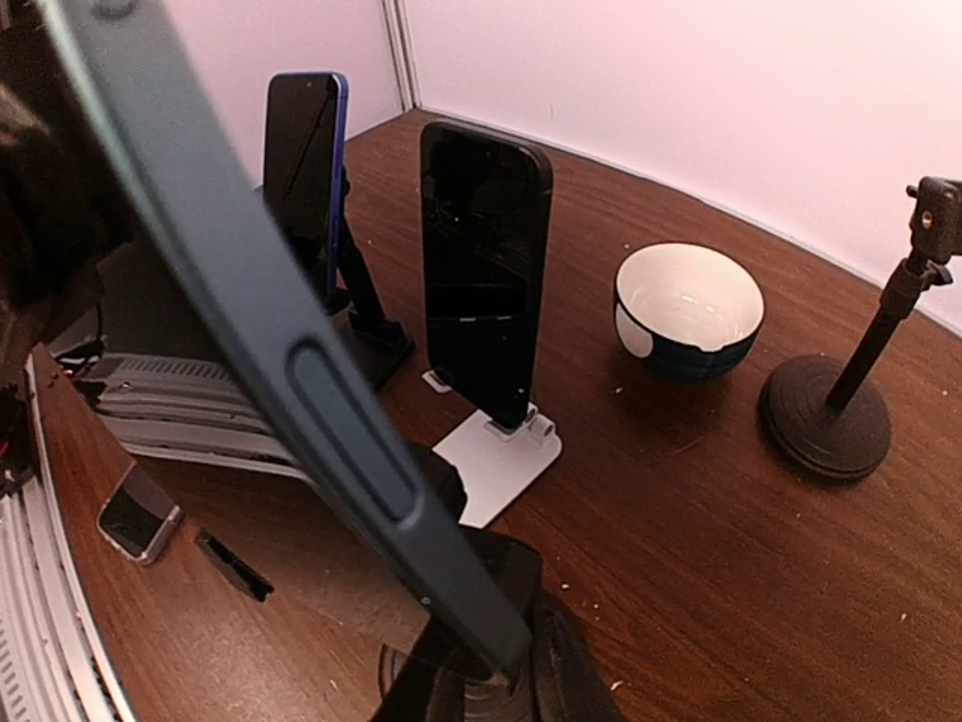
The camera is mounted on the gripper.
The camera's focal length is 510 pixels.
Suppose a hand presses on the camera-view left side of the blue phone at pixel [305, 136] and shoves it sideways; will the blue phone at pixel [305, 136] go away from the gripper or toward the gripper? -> toward the gripper
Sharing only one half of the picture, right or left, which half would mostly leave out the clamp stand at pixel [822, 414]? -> left
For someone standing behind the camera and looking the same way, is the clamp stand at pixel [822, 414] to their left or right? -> right
